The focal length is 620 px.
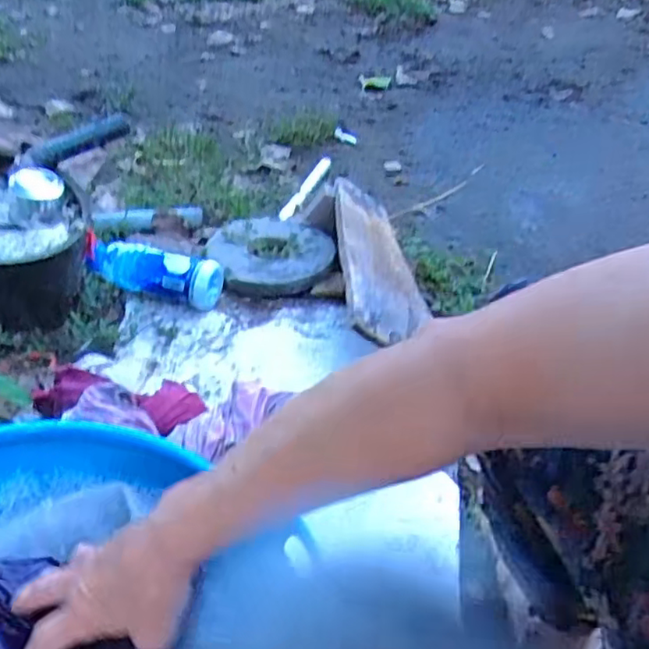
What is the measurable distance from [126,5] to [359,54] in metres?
0.944

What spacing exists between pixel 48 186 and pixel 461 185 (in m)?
0.884

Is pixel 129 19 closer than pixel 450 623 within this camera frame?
No

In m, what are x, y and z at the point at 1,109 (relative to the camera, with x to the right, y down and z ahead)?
(-0.846, -0.563, 1.555)

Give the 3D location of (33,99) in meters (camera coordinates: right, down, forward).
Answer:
(-0.791, -0.610, 1.617)

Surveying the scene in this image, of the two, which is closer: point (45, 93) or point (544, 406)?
point (544, 406)

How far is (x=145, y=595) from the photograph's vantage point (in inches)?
14.14

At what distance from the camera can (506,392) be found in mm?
279

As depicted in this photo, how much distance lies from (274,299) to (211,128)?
2.521 ft

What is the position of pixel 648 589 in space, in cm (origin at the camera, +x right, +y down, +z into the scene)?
(18.6, 15.4, 38.5)

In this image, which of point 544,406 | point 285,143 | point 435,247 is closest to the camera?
point 544,406

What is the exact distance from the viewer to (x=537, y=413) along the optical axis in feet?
0.910

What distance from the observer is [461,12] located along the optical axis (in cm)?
232.3

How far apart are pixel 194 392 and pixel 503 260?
2.169 ft

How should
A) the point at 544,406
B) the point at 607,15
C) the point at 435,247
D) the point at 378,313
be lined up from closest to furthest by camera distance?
the point at 544,406
the point at 378,313
the point at 435,247
the point at 607,15

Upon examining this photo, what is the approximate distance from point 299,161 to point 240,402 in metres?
0.852

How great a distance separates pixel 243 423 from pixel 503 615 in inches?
12.59

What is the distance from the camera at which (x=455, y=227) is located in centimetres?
121.4

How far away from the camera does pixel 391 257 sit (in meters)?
0.973

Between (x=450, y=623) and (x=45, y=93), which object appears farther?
(x=45, y=93)

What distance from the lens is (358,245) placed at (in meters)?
0.912

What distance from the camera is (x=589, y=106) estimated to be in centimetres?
172.6

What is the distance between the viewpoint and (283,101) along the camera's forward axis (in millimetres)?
1646
